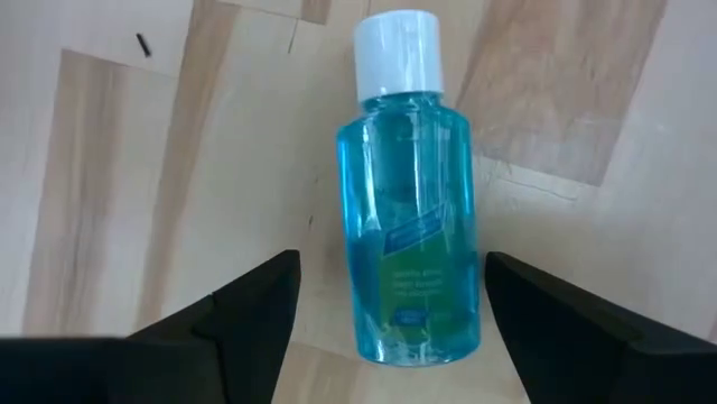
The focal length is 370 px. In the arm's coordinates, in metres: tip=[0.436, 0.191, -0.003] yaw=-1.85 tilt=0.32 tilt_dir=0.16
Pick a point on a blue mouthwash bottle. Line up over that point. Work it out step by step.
Blue mouthwash bottle: pixel (406, 226)
Where the gripper would land: (393, 265)
Error right in the picture ≈ 0.004 m
Error up in the picture ≈ 0.015 m
Picture right, in the arm's axes = (cos(yaw), sin(yaw)) = (cos(-1.85), sin(-1.85)) = (-0.276, -0.961)
Picture up, in the arm's axes = (-sin(yaw), cos(yaw)) = (0.961, -0.276)
Move = error right × picture right + error up × picture up = 0.004 × (-0.276, -0.961) + 0.015 × (0.961, -0.276) = (0.013, -0.008) m
Target = tip + move = (0.436, 0.191) + (0.013, -0.008) = (0.449, 0.183) m
Distance to move = √(0.013² + (-0.008)²) = 0.015 m
Lined up to begin with (within 0.02 m)? 0.015 < 0.02, so yes
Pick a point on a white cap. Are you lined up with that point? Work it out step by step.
White cap: pixel (399, 56)
Where the gripper would land: (393, 265)
Error right in the picture ≈ 0.002 m
Error up in the picture ≈ 0.056 m
Picture right, in the arm's axes = (cos(yaw), sin(yaw)) = (cos(-1.85), sin(-1.85)) = (-0.276, -0.961)
Picture up, in the arm's axes = (-sin(yaw), cos(yaw)) = (0.961, -0.276)
Move = error right × picture right + error up × picture up = 0.002 × (-0.276, -0.961) + 0.056 × (0.961, -0.276) = (0.053, -0.017) m
Target = tip + move = (0.436, 0.191) + (0.053, -0.017) = (0.489, 0.174) m
Distance to move = √(0.053² + (-0.017)²) = 0.056 m
Lined up (within 0.02 m)? 0.056 ≥ 0.02, so no
